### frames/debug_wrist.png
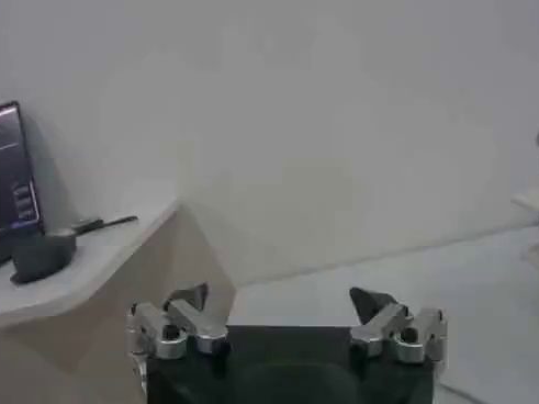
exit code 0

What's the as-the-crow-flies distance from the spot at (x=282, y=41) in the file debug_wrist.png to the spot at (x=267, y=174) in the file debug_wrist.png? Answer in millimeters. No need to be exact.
About 220 mm.
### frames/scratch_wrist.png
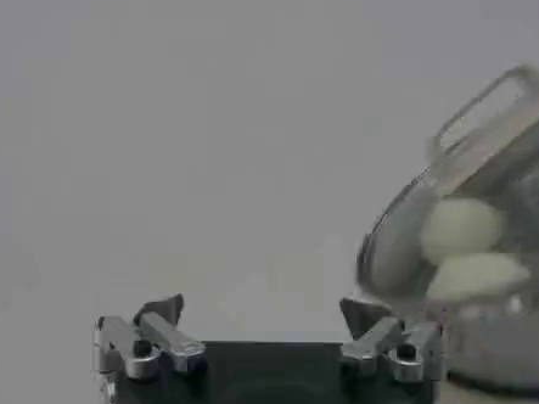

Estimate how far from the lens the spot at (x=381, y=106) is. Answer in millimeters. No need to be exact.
Roughly 542 mm from the viewpoint.
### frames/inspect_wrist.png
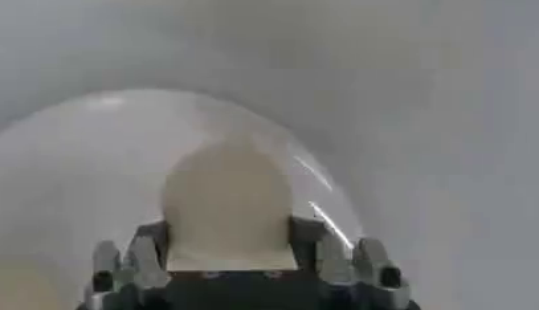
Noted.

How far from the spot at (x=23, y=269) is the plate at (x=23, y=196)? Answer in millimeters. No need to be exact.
Roughly 44 mm in a straight line.
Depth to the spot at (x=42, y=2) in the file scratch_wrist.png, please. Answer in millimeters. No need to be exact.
About 496 mm from the camera.
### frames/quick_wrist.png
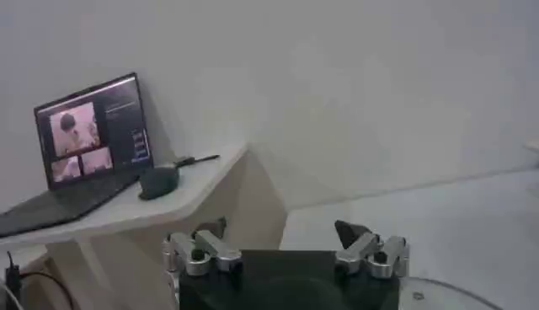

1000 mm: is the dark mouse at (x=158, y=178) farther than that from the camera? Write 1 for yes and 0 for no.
0
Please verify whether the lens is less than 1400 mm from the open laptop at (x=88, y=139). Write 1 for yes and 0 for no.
1
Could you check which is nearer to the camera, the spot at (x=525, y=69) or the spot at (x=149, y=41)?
The spot at (x=525, y=69) is nearer.
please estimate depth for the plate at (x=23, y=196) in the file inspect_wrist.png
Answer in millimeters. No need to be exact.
That's 240 mm.
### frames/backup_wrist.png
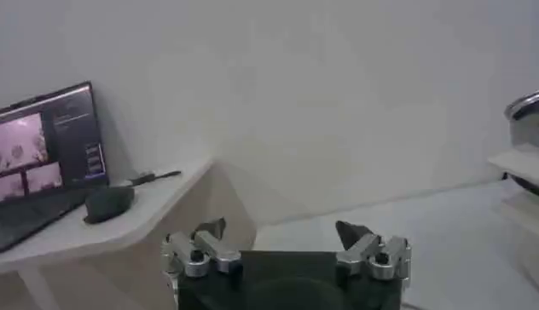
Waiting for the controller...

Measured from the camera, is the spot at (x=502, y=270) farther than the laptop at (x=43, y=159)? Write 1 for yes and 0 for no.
0
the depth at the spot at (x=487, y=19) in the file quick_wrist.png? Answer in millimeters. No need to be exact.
527 mm from the camera.
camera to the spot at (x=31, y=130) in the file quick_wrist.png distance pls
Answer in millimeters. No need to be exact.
It's about 815 mm away.
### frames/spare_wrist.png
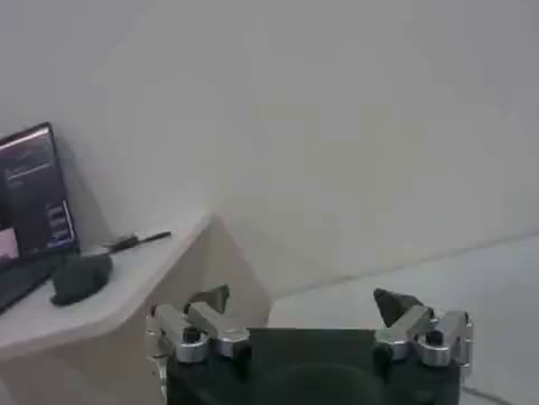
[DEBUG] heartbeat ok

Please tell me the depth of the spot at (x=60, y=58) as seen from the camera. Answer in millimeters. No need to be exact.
Close to 653 mm.
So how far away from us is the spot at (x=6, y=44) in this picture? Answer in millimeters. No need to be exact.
The camera is 659 mm from the spot at (x=6, y=44).
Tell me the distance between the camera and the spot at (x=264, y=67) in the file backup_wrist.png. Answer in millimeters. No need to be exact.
That's 600 mm.
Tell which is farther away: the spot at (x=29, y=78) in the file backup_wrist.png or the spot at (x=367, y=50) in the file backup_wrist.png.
Probably the spot at (x=29, y=78) in the file backup_wrist.png.
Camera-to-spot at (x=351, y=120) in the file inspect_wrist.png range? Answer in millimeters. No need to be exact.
Its depth is about 334 mm.
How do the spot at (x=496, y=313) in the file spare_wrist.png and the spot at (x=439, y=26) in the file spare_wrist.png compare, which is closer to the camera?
The spot at (x=496, y=313) in the file spare_wrist.png, by the look of it.
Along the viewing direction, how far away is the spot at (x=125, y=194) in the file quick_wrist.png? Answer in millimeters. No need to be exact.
Around 537 mm.
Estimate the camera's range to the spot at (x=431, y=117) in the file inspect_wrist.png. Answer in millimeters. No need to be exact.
Depth: 360 mm.
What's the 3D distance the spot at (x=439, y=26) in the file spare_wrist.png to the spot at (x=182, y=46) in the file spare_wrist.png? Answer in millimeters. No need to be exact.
They're about 411 mm apart.
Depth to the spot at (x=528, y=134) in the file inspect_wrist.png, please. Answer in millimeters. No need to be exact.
It's roughly 395 mm from the lens.
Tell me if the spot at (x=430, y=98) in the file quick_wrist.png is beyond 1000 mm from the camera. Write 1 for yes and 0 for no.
0
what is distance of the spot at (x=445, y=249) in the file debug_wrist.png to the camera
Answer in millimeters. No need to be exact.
That's 631 mm.
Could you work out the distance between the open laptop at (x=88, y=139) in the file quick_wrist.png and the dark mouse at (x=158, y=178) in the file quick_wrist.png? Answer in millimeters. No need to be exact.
399 mm
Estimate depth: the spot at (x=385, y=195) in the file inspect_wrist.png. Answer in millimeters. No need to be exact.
Somewhere near 344 mm.
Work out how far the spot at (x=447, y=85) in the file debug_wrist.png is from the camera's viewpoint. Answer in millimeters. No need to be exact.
The depth is 582 mm.
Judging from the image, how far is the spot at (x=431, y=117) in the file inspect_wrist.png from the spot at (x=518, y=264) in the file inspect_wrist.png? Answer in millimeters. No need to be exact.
Around 143 mm.
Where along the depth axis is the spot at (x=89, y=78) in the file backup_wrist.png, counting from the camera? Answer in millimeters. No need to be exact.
Depth: 648 mm.
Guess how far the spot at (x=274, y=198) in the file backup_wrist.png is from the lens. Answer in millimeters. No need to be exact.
Roughly 681 mm from the viewpoint.
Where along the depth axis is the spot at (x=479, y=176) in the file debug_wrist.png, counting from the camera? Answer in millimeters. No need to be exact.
The camera is 619 mm from the spot at (x=479, y=176) in the file debug_wrist.png.
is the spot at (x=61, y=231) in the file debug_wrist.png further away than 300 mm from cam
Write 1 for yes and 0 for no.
1
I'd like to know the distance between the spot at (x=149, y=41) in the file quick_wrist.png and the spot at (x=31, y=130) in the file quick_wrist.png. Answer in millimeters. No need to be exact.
Close to 481 mm.
